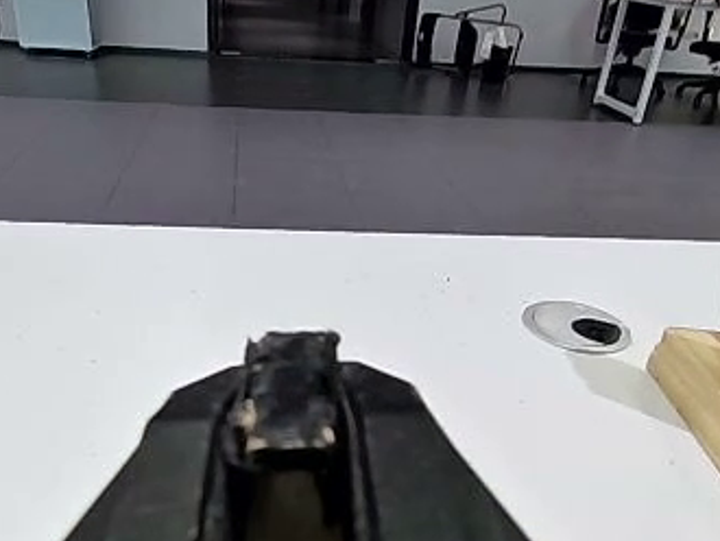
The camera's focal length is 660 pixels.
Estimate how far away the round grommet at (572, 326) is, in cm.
36.3
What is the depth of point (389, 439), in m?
0.074
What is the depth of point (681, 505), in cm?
25.5
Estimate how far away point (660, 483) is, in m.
0.267
